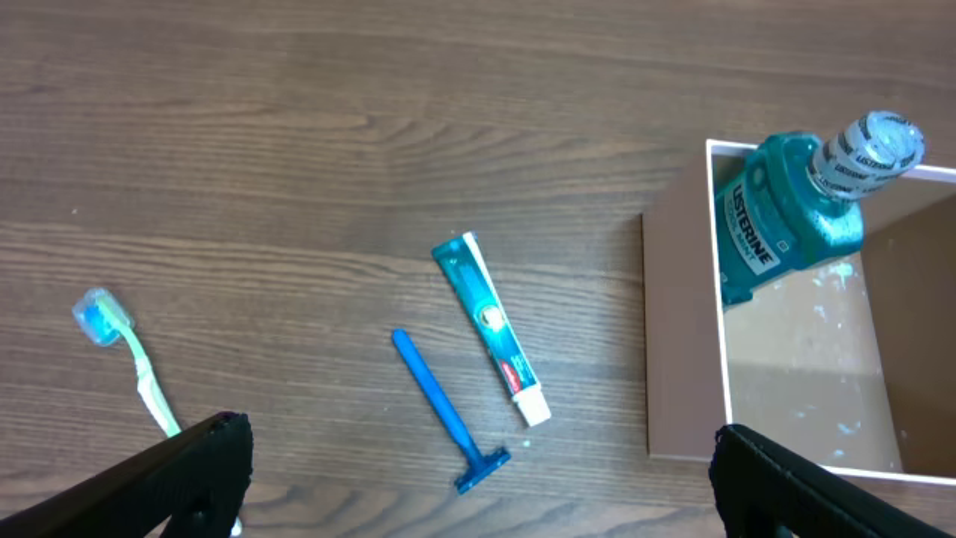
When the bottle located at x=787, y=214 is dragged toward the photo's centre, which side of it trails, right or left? right
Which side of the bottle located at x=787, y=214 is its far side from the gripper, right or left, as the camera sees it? right
